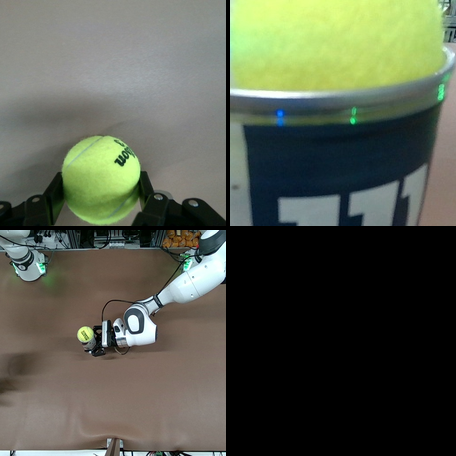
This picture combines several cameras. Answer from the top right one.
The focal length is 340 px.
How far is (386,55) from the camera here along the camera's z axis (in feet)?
0.24

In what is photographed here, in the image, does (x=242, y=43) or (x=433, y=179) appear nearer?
(x=242, y=43)

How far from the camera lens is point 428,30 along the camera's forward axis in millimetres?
79

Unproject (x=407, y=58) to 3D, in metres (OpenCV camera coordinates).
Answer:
(0.014, -0.011, 0.075)

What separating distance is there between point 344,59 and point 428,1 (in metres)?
0.03

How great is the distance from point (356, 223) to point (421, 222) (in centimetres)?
29.2

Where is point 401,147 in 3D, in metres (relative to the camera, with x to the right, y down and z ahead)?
(0.013, 0.008, 0.077)

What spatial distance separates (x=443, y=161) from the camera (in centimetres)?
46.2

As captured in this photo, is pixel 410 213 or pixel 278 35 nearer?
pixel 278 35

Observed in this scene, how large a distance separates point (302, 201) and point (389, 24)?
40 mm

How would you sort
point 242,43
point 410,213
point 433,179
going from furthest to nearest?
point 433,179 > point 410,213 > point 242,43

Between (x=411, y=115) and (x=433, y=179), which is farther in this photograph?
(x=433, y=179)

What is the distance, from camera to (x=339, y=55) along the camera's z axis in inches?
2.72

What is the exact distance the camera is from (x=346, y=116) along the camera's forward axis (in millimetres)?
68

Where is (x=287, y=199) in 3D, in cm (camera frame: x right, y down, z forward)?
(-1.1, 1.8, 6.9)

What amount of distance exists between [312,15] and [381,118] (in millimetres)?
24

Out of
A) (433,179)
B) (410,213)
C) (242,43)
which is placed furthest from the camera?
(433,179)

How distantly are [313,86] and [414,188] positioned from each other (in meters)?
0.04

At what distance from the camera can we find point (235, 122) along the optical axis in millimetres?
65

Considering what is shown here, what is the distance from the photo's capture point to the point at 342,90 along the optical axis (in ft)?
0.22

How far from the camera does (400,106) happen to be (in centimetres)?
7.4

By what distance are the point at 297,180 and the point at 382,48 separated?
3.2 centimetres

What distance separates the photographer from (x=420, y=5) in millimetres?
77
